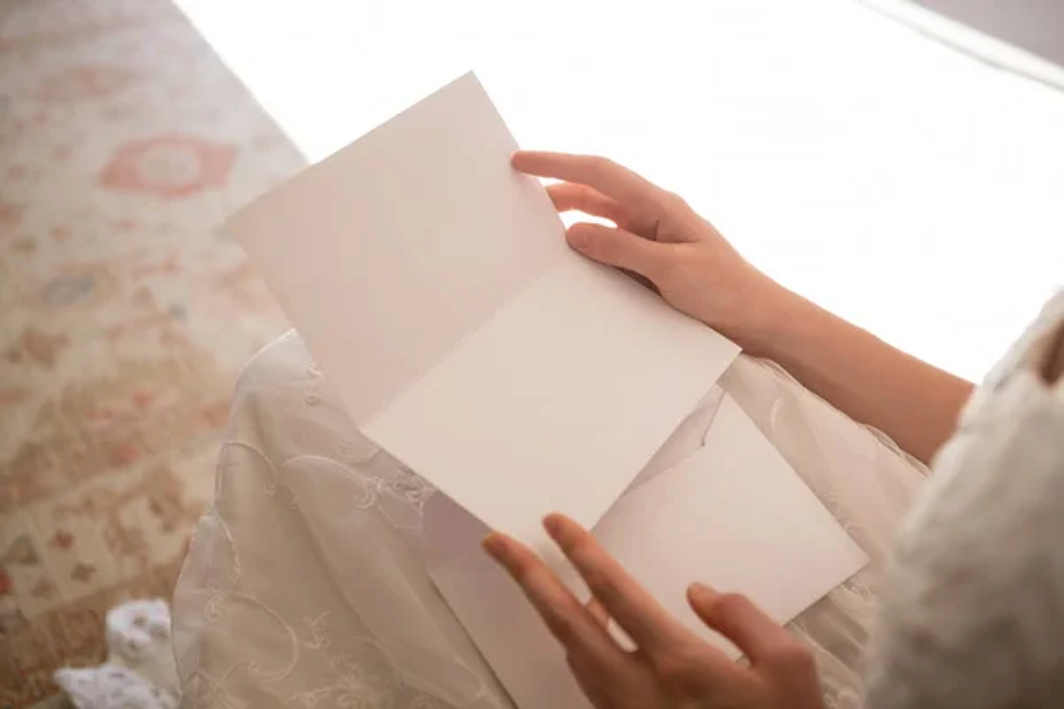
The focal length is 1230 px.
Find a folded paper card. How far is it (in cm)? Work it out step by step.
Location: (476, 319)
Endpoints: (312, 167), (639, 468)
Span in pixels = √((639 - 312)² + (468 - 167)²) = 444 px
Real span ≈ 22.0 cm
Distance from the camera = focal length × real span / span in pixels = 1230 × 22.0 / 444 = 60.9 cm
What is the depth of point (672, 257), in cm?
66.1
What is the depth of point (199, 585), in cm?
63.3
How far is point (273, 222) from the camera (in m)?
0.570
